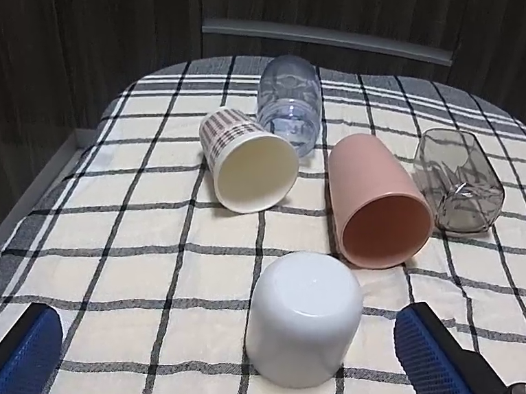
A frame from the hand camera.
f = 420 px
Query: Width across the white cup, please. Give it in centimeters. No need to be exact.
Result: Probably around 6 cm.
